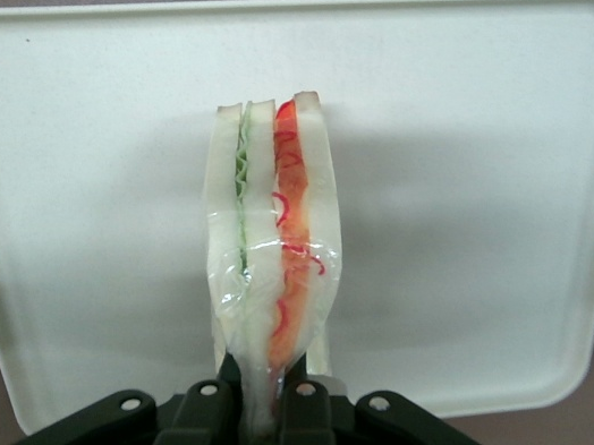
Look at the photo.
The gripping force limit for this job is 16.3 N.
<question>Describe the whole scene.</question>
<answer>A black gripper holds a clear-wrapped sandwich with white bread, a green layer and an orange-red layer. Behind it is a plain, pale tray with rounded corners, with soft shadows across it. A brownish surface shows at the edges of the view.</answer>
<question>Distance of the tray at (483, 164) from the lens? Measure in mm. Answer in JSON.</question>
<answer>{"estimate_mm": 251}</answer>
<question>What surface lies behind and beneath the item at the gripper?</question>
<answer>A white tray</answer>
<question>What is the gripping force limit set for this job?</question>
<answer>16.3 N</answer>
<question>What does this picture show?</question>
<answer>A black two-fingered gripper is holding a sandwich in clear wrapping over an otherwise empty pale tray.</answer>
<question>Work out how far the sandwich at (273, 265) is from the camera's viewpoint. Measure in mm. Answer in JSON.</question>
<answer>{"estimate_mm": 142}</answer>
